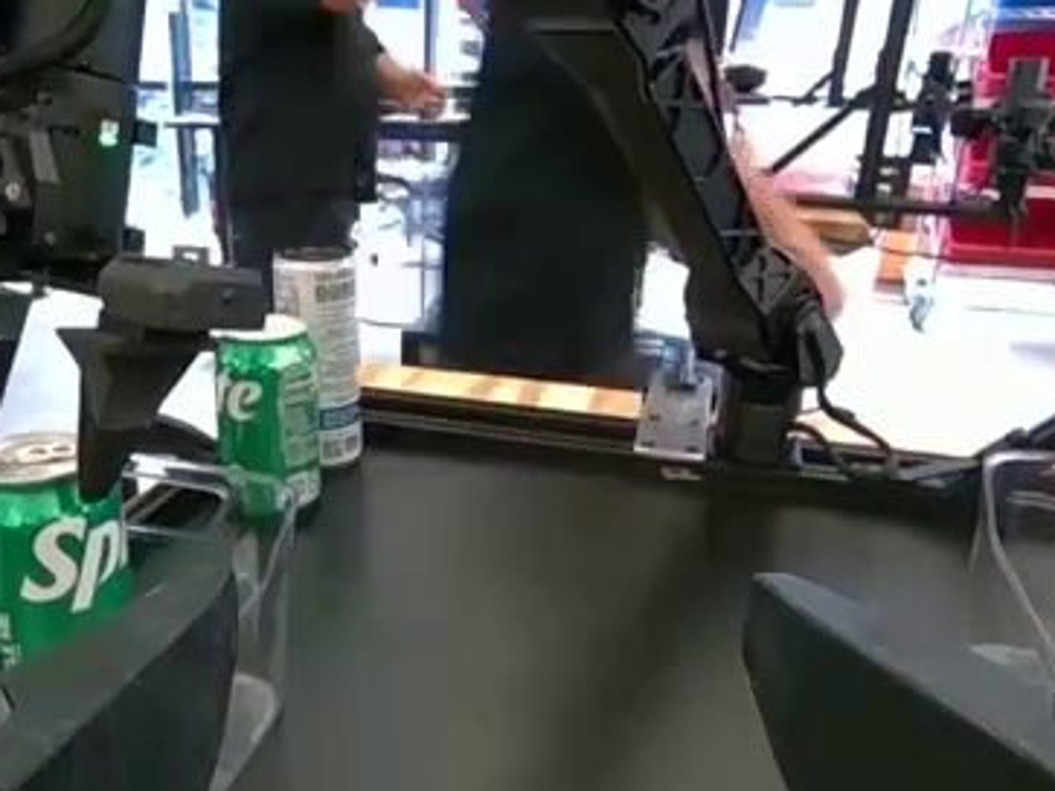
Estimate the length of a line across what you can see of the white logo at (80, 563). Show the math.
Actual size ~ 3.4 cm
Opposite edges: (35, 553), (114, 571)
Size in pixels = sqrt((114 - 35)**2 + (571 - 553)**2) = 81 px
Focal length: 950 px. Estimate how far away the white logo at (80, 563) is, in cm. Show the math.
Distance = focal length * actual size / size in pixels = 950 * 3.4 / 81 = 39.9 cm
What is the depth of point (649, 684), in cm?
46.3
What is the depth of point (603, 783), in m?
0.402
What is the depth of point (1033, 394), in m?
2.869
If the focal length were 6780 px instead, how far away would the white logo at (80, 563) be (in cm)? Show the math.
Distance = focal length * actual size / size in pixels = 6780 * 3.4 / 81 = 284.6 cm
